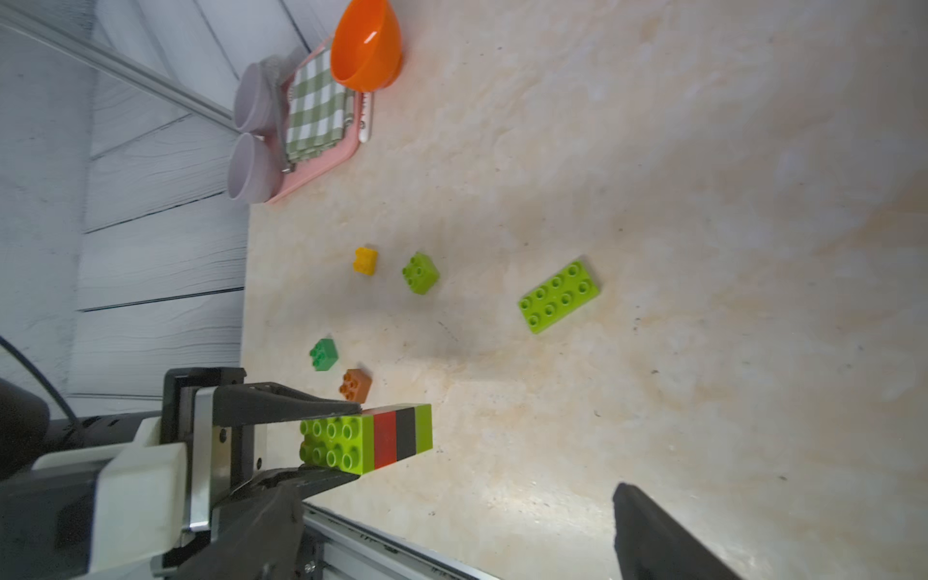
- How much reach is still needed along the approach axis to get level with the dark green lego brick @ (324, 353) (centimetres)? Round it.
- Approximately 32 centimetres
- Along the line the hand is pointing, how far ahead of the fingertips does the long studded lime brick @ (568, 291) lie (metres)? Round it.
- Approximately 0.19 metres
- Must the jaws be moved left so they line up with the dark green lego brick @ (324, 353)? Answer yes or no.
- Yes
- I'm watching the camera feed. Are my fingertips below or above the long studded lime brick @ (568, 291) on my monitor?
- Below
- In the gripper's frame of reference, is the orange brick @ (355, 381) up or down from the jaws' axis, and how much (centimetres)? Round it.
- Down by 17 centimetres
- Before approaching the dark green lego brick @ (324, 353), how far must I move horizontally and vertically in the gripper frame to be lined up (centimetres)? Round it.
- Left by 19 centimetres and down by 17 centimetres
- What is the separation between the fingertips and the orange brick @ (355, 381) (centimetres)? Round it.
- Approximately 34 centimetres
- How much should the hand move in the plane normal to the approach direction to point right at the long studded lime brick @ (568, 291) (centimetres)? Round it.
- Right by 9 centimetres and down by 2 centimetres
